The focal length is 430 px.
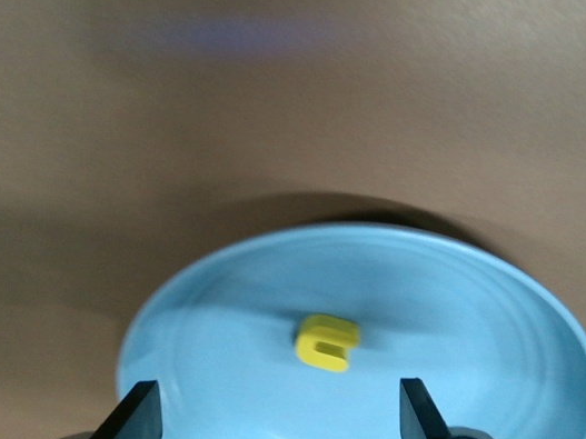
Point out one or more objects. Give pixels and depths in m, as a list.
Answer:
- blue plate (363, 352): 0.182 m

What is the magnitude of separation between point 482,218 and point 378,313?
2.14 inches

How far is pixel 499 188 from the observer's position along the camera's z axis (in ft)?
0.482

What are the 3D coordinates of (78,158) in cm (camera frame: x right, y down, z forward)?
(-7.7, -2.2, 15.8)

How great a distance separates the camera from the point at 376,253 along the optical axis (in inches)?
6.05

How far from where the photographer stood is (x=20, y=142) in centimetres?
15.8

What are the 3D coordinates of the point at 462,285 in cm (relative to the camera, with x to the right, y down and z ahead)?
(6.4, 2.5, 15.9)

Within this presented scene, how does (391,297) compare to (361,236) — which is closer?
(361,236)

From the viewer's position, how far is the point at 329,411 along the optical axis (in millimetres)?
202

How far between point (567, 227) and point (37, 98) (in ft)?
0.627

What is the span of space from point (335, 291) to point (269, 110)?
0.238 ft

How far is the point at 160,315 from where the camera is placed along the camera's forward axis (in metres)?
0.164

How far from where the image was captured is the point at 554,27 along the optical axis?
12.2 cm

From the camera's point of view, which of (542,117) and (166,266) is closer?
(542,117)

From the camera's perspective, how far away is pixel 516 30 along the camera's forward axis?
0.124 meters

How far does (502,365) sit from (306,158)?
0.121 metres

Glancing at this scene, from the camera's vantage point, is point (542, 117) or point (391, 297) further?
point (391, 297)

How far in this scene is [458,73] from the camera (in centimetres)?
13.1
